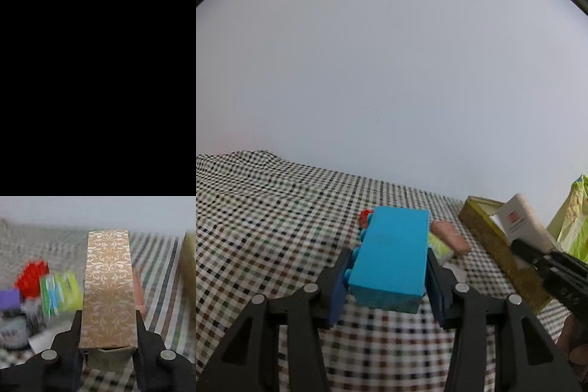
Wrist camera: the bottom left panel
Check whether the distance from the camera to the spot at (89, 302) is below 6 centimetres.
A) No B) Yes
A
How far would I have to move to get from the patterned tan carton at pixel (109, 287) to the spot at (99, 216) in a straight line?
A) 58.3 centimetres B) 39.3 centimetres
B
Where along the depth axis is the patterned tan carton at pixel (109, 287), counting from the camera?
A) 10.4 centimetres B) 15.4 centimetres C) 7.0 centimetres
A
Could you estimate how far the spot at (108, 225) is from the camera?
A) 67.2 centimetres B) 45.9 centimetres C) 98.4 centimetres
B
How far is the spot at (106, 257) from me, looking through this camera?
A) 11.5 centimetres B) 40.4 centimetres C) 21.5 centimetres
A
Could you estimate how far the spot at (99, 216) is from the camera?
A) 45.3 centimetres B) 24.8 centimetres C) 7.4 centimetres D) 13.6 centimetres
A
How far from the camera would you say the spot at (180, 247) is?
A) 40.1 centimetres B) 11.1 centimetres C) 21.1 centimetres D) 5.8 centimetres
A
